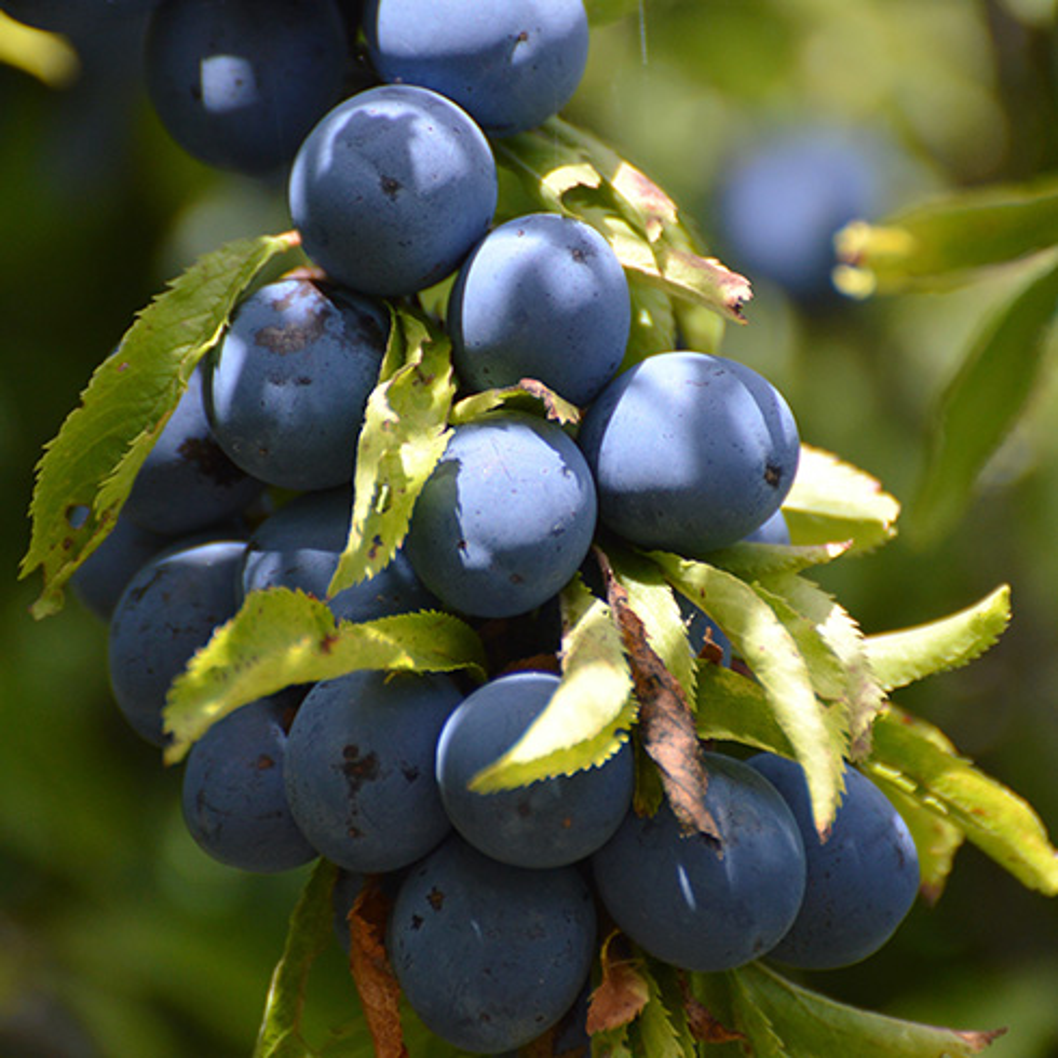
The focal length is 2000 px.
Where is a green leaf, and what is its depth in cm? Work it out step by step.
Position in the image: (130, 413)
Edge pixels: (35, 612), (242, 240)
Apparent size = √((242 − 35)² + (612 − 240)²) = 426 px
True size ≈ 3.1 cm
Depth = focal length × true size ÷ apparent size = 2000 × 3.1 ÷ 426 = 14.6 cm
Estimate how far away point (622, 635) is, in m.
0.136
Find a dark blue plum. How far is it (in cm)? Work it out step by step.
Position in the image: (689, 452)
Edge pixels: (588, 463), (797, 441)
Apparent size = √((797 − 588)² + (463 − 441)²) = 210 px
True size ≈ 1.5 cm
Depth = focal length × true size ÷ apparent size = 2000 × 1.5 ÷ 210 = 14.3 cm
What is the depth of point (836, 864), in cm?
14.6
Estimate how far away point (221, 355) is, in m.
0.144
